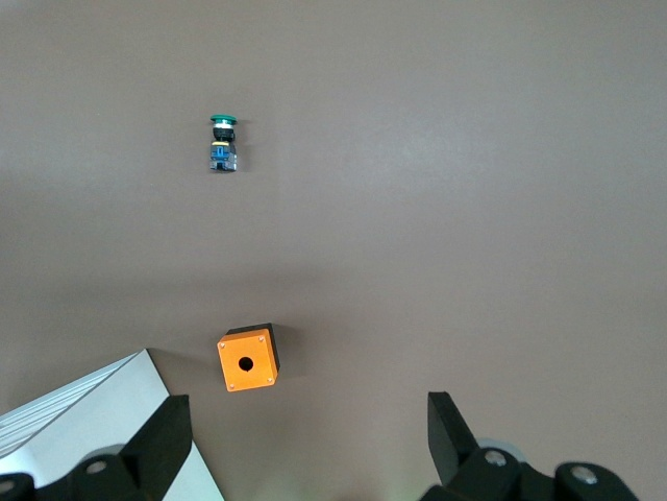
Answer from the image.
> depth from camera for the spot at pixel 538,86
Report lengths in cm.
60.0
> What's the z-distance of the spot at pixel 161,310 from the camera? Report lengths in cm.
64.8
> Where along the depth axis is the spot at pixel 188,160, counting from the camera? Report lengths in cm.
61.8
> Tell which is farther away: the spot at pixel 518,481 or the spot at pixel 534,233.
spot at pixel 534,233
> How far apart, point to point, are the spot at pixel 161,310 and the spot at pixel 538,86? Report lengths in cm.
68.1
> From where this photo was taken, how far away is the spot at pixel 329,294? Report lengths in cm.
64.3
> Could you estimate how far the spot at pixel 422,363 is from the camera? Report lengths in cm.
65.6
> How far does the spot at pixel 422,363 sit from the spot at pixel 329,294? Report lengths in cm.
18.9
